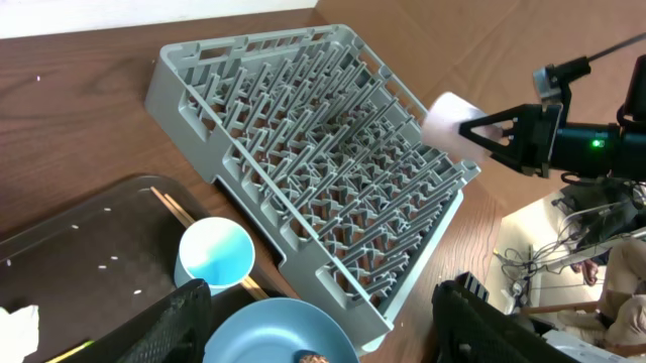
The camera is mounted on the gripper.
In normalised coordinates running from -1 at the right edge to +1 at the left edge, is the light-blue cup's horizontal coordinate positive or negative?
Answer: positive
From the viewpoint of someone looking out from the camera, is the light-blue cup on their left or right?
Answer: left
